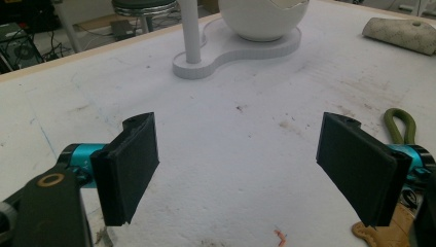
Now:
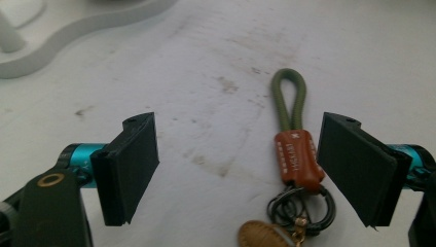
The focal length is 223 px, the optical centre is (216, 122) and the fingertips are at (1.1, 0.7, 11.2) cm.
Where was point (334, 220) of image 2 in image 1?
out of view
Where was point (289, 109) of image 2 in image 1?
[402, 137]
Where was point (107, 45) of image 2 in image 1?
[249, 70]
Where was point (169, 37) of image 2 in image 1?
[294, 72]
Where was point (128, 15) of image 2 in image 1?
[264, 53]
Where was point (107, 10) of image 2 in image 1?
[251, 47]
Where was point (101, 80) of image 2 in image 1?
[250, 91]
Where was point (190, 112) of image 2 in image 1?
[319, 123]
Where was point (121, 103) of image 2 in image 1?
[267, 108]
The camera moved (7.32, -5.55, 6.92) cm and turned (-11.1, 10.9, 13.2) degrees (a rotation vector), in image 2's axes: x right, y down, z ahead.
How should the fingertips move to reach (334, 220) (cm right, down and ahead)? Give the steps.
In image 1: out of view, so can't triangulate
Depth by eye ~ 12.3 cm
Right of the camera = (x - centre x) * depth / focal length = (334 - 216) * 12.3 / 223 = 6.5 cm
Down from the camera = (y - centre y) * depth / focal length = (220 - 122) * 12.3 / 223 = 5.4 cm
From the fingertips = (right, down, depth) - fingertips = (6.5, 5.4, 12.3) - (1.1, 0.7, 11.2) = (5.4, 4.7, 1.1) cm
Is that point where the fingertips would close? no
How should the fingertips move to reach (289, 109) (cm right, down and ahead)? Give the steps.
In image 1: (402, 137)
Lens distortion: small
Without the rotation = (402, 137) rotated by (11.1, -10.9, -13.2) degrees = (337, 61)
Disparity in x = 337 - 289 = 48 px
Pixels from centre = 337 - 216 = 121 px
Depth = (focal length * move right - pixels from centre * move ahead) / disparity = (223 * 7.32 - 121 * 6.92) / 48 = (1632.36 - 837.32) / 48 = 795.04 / 48 = 16.6 cm
Right of the camera = (x - centre x) * depth / focal length = (289 - 216) * 16.6 / 223 = 5.4 cm
Down from the camera = (y - centre y) * depth / focal length = (109 - 122) * 16.6 / 223 = -1.0 cm
From the fingertips = (right, down, depth) - fingertips = (5.4, -1.0, 16.6) - (1.1, 0.7, 11.2) = (4.3, -1.7, 5.4) cm
Is that point where the fingertips would close? no
